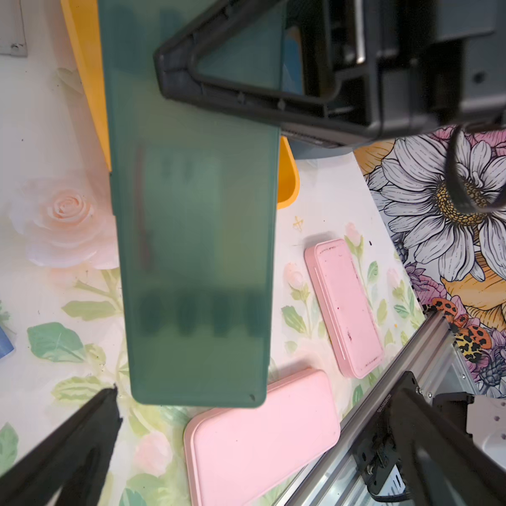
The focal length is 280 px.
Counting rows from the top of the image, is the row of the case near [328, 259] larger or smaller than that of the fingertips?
Smaller.

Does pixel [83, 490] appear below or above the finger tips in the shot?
Below.

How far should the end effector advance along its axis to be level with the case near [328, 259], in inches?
About 13.4 in.

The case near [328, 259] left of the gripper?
No

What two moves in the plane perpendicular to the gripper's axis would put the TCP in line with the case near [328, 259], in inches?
4.4 in to the right, then 5.5 in down.

